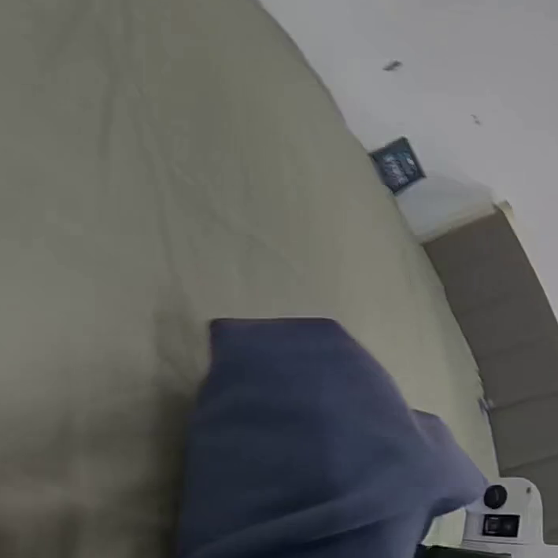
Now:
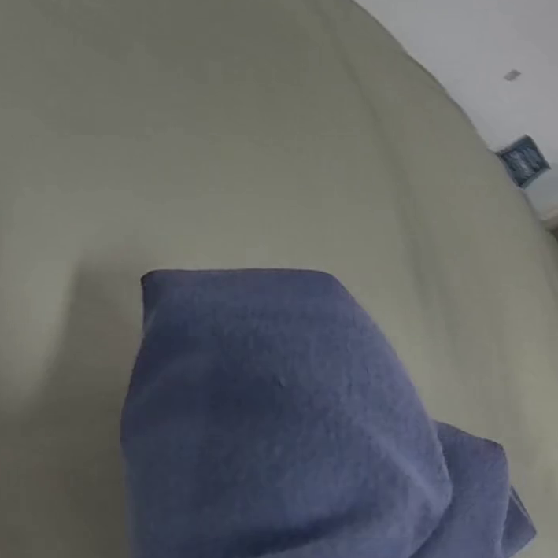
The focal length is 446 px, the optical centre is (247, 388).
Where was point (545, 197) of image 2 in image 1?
[419, 208]
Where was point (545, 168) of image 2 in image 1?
[420, 176]
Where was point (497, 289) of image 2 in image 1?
[297, 185]
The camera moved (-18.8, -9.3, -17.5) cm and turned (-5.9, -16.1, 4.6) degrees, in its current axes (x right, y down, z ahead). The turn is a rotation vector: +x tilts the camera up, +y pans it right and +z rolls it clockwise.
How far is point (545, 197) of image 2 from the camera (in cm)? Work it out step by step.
Same point in image 1: (419, 208)
Lens distortion: too large to triangulate
Depth by eye ≈ 123.2 cm
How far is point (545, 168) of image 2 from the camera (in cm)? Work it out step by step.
Same point in image 1: (420, 176)
Lens distortion: too large to triangulate
Depth by eye ≈ 111.9 cm
